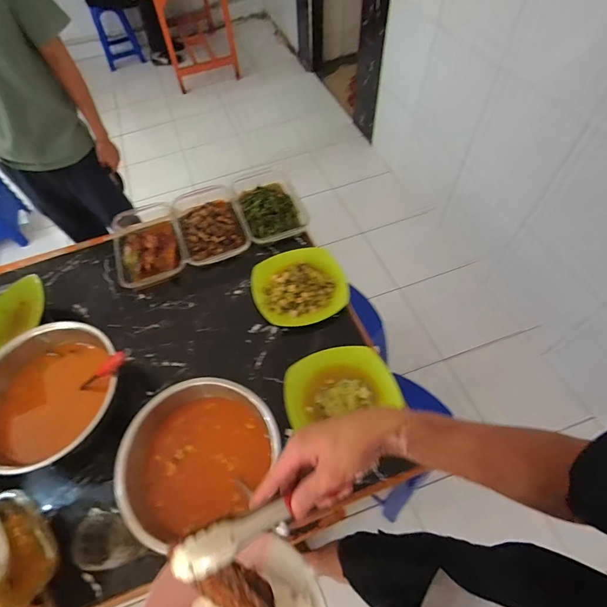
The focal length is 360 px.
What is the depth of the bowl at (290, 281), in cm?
89.2
